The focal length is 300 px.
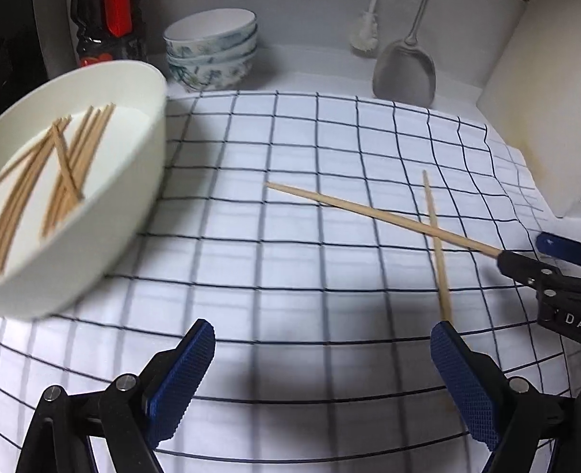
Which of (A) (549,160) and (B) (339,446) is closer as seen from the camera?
(B) (339,446)

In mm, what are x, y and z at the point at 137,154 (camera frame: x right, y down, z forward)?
(-96, -50, 160)

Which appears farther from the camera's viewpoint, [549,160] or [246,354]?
[549,160]

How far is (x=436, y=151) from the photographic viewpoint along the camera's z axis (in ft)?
1.012

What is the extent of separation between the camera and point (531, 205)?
0.287m

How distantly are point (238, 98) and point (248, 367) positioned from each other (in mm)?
276

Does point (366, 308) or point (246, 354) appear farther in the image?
point (366, 308)

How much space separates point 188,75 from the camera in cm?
29.4

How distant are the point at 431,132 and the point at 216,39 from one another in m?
0.275

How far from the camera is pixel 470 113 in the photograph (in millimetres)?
408

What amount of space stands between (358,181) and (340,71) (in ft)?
0.795

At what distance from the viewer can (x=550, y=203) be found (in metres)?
0.290

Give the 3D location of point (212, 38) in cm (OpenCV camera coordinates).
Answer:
(-9.0, -21.0, 25.5)

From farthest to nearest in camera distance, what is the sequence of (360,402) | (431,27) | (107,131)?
(431,27)
(107,131)
(360,402)

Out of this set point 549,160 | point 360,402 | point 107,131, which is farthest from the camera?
point 549,160

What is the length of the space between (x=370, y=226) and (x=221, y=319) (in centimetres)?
14.0

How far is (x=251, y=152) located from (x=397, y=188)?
0.483 ft

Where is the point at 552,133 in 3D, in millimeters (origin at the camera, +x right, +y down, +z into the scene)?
(361, -151, 270)

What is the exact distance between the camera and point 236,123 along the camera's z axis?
29.5cm

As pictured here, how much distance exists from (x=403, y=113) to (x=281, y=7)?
23.2 centimetres

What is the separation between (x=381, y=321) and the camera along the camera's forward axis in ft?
0.633

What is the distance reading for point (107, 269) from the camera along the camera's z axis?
0.191 metres

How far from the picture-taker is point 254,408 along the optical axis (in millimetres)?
155
